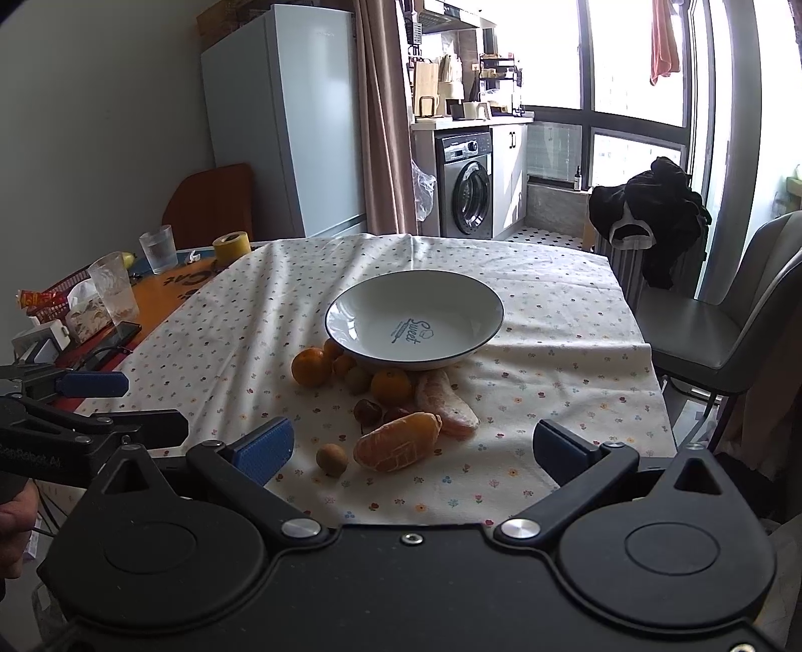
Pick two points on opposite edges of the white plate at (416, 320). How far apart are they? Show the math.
Actual size ~ 20.2 cm
Opposite edges: (325, 320), (502, 320)
Size in the image = 502 - 325 = 177 px
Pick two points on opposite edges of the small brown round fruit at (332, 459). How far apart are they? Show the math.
Actual size ~ 2.8 cm
Opposite edges: (320, 447), (344, 471)
Size in the image = sqrt((344 - 320)**2 + (471 - 447)**2) = 34 px
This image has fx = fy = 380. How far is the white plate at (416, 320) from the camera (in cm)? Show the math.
Distance = focal length * actual size / size in the image = 380 * 20.2 / 177 = 43.4 cm
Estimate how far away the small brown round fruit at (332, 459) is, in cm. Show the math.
Distance = focal length * actual size / size in the image = 380 * 2.8 / 34 = 31.3 cm
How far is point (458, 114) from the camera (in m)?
1.91
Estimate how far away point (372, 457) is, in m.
0.29
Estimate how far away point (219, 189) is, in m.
1.21
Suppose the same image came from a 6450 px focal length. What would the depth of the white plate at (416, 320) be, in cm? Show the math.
Distance = focal length * actual size / size in the image = 6450 * 20.2 / 177 = 736.1 cm
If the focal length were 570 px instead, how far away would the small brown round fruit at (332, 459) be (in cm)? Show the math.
Distance = focal length * actual size / size in the image = 570 * 2.8 / 34 = 46.9 cm
